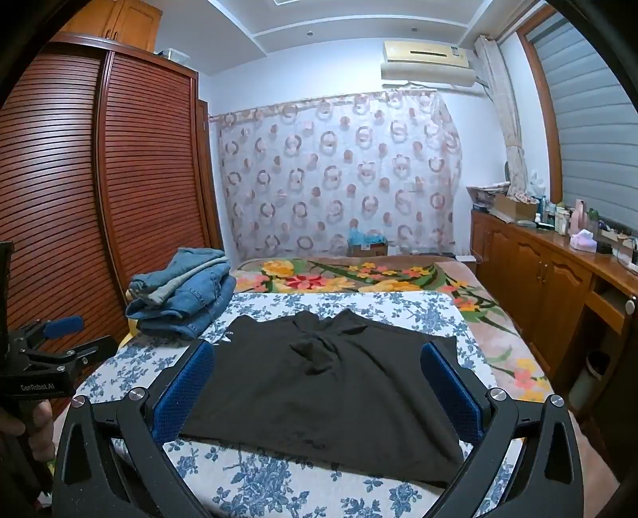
Along the viewing direction, how far away is the spot at (353, 387)? Give it in cm.
About 17.6 centimetres.
Which one is farther, camera-wise: the spot at (343, 245) or the spot at (345, 299)?
The spot at (343, 245).
Say how far the spot at (345, 299) is from the spot at (145, 188). Give it in cm.
About 110.9 centimetres.
Work out how far the spot at (221, 204) is from the camera's viewpoint. Give it in cm.
About 226.0 centimetres.
Distance between the spot at (343, 245) and the spot at (353, 387) please
Give it in cm.
About 201.8 centimetres.
Looking at this photo, what's the depth of the spot at (235, 437)? Give it in cm.
About 13.8 centimetres.
